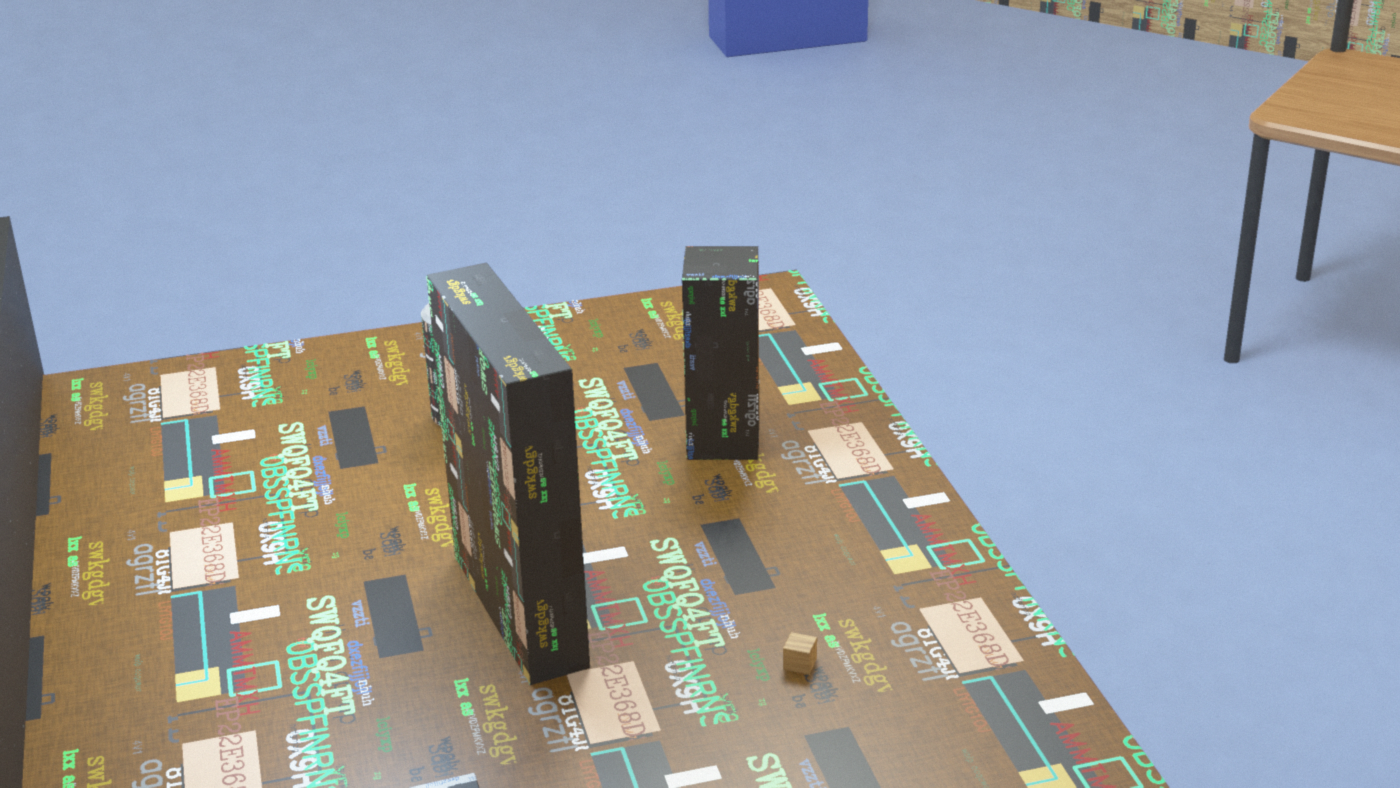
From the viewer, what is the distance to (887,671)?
1.55m

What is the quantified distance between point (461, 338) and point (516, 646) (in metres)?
0.26

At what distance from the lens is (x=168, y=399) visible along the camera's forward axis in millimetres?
1956

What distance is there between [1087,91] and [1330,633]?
211.5 cm

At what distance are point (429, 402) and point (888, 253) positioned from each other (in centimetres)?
201.1

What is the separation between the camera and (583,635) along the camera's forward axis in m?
1.54

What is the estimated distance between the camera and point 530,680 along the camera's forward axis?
154.1cm

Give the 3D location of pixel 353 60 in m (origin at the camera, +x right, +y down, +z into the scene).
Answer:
(-0.873, -0.841, 4.840)

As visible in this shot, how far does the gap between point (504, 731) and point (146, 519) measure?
1.543 ft

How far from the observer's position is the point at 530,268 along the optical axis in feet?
12.45

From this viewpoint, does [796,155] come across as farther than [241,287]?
Yes

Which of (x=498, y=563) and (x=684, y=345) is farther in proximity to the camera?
(x=684, y=345)

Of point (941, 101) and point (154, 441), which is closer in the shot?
point (154, 441)

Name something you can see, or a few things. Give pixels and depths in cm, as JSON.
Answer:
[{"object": "cube", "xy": [800, 653], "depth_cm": 154.1}]

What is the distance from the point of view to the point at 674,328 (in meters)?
2.07

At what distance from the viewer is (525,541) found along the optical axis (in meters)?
1.48

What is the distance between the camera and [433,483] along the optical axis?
180.9 centimetres

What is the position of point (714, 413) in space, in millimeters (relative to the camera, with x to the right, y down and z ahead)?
(14, 18, 1808)
